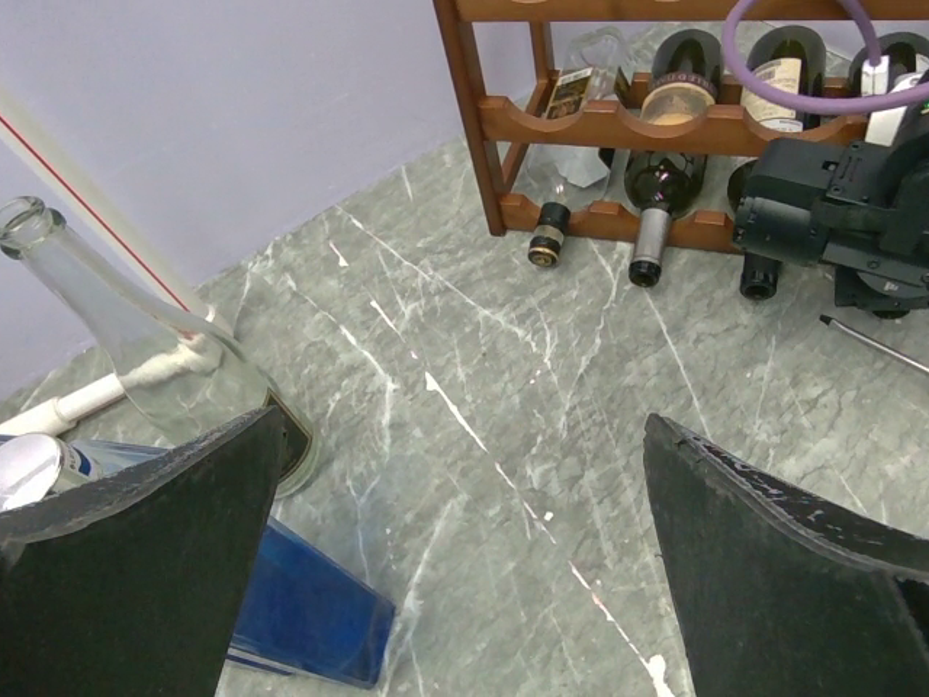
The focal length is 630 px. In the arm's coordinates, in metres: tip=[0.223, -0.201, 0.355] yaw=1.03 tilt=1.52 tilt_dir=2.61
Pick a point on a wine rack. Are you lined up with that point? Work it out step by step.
Wine rack: at (722, 134)
Where the gripper would land, going straight down: (558, 674)
Error right in the picture ≈ 0.157 m
Error up in the picture ≈ 0.350 m
Picture right, in the arm's axes = (cos(yaw), sin(yaw)) = (cos(1.03), sin(1.03)) = (0.515, 0.857)
Picture up, in the arm's axes = (-sin(yaw), cos(yaw)) = (-0.857, 0.515)
Move = error right × picture right + error up × picture up = 0.157 × (0.515, 0.857) + 0.350 × (-0.857, 0.515) = (-0.219, 0.315) m
Goal = tip + move = (0.223, -0.201) + (-0.219, 0.315) = (0.004, 0.114) m
Length of the move = √((-0.219)² + 0.315²) = 0.384 m
Lined up (within 0.02 m)? 0.384 ≥ 0.02, so no
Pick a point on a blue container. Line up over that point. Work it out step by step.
Blue container: at (311, 630)
Where the gripper would land, going straight down: (558, 674)
Error right in the picture ≈ -0.126 m
Error up in the picture ≈ 0.004 m
Picture right, in the arm's axes = (cos(yaw), sin(yaw)) = (cos(1.03), sin(1.03)) = (0.515, 0.857)
Picture up, in the arm's axes = (-sin(yaw), cos(yaw)) = (-0.857, 0.515)
Move = error right × picture right + error up × picture up = -0.126 × (0.515, 0.857) + 0.004 × (-0.857, 0.515) = (-0.068, -0.106) m
Goal = tip + move = (0.223, -0.201) + (-0.068, -0.106) = (0.155, -0.307) m
Length of the move = √((-0.068)² + (-0.106)²) = 0.126 m
Lined up to begin with (within 0.02 m)? 0.126 ≥ 0.02, so no
